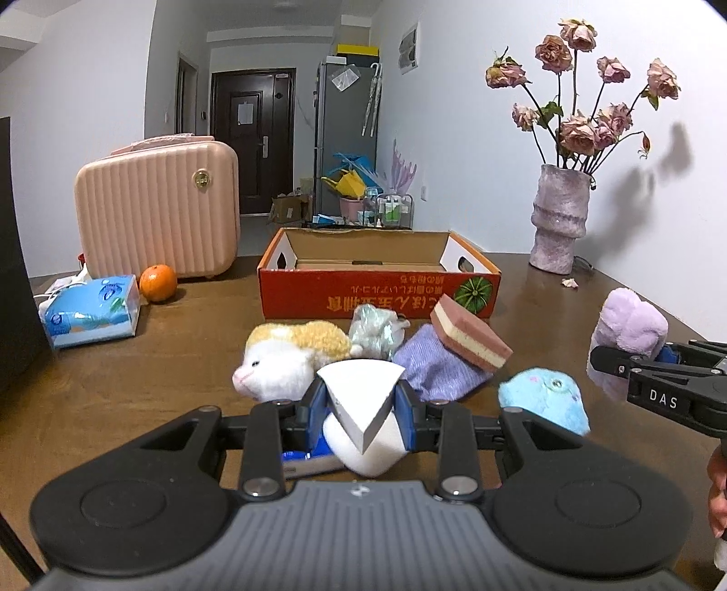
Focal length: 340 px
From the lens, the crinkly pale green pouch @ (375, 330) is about 342 millimetres away.
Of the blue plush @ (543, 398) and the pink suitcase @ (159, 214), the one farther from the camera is the pink suitcase.
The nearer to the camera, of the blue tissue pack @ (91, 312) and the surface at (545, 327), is the blue tissue pack @ (91, 312).
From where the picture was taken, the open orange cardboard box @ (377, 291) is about 438 millimetres away.
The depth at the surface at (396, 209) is 2043 millimetres.
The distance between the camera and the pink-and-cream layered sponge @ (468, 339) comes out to 311 millimetres.
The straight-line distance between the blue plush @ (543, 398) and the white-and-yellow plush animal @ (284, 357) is 226 millimetres.
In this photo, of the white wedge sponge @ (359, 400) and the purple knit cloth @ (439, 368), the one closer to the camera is the white wedge sponge.
